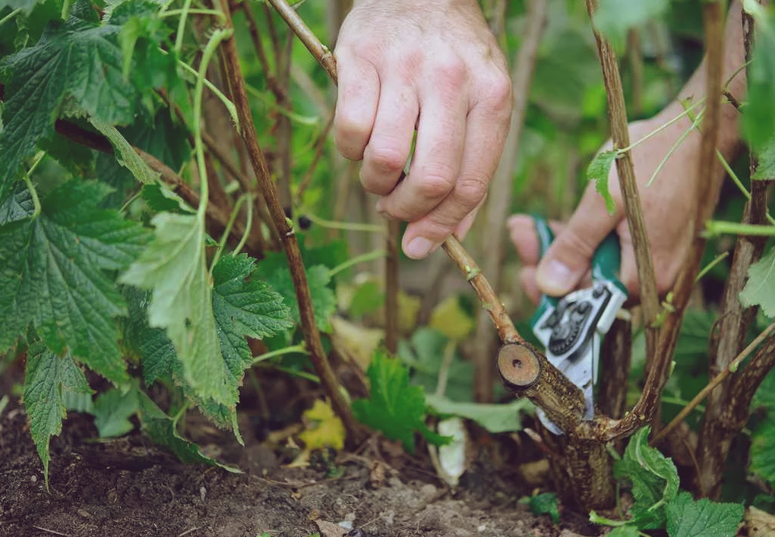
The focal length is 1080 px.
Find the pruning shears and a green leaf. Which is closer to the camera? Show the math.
Pruning shears: pixel (580, 318), depth ≈ 61.3 cm
Green leaf: pixel (184, 301), depth ≈ 45.4 cm
Depths: 45.4 < 61.3
Answer: green leaf
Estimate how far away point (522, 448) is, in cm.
70.2
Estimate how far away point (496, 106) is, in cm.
56.1
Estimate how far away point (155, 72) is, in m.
0.459
